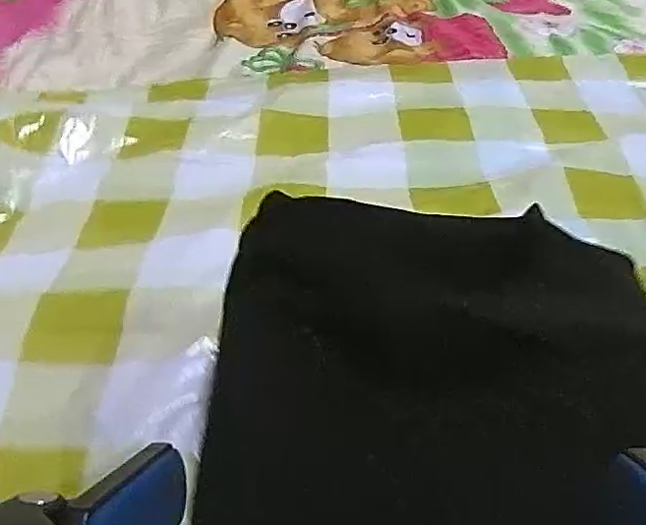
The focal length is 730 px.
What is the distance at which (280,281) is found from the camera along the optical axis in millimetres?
353

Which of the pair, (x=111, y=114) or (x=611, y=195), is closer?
(x=611, y=195)

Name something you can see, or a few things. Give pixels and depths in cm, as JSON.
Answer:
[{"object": "checked plastic cover", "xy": [490, 134], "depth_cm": 52.9}, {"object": "black pants", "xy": [449, 389], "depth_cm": 29.8}]

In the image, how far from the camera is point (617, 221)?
1.402 feet

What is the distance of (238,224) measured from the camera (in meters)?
0.45

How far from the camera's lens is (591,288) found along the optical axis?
0.36m

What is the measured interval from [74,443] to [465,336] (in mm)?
184

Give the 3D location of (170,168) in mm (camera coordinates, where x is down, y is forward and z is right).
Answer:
(-66, 510, -108)

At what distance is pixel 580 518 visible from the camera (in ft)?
0.78

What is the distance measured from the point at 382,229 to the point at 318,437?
13.5 centimetres

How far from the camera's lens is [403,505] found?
253 millimetres

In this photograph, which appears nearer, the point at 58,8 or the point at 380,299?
the point at 380,299

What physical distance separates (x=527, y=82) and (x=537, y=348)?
0.36 metres

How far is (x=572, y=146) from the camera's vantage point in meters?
0.51

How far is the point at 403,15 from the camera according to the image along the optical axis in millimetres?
772

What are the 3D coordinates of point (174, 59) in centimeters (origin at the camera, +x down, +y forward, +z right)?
(-20.3, 71.5, -15.2)

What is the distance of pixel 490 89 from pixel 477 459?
40.0 cm

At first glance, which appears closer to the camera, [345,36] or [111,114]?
[111,114]
